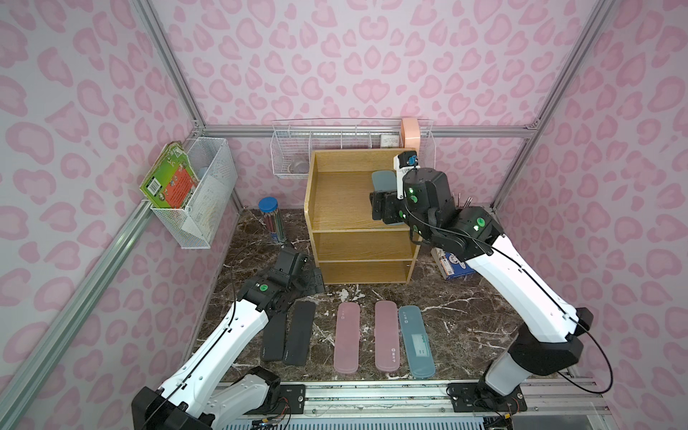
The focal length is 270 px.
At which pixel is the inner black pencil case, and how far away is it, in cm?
(301, 328), 86.9 cm
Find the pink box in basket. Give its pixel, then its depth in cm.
(410, 129), 83.4 cm
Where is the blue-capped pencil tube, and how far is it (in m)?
(268, 206), 0.970 m
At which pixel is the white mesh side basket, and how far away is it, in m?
(196, 225), 0.740 m
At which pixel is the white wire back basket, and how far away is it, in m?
(291, 142), 0.985 m
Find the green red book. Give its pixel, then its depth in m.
(171, 181), 0.735 m
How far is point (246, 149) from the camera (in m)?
1.053
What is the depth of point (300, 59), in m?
0.825
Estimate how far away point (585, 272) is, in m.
0.808
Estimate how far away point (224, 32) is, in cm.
76.3
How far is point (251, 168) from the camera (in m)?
1.118
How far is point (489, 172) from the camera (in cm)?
114.5
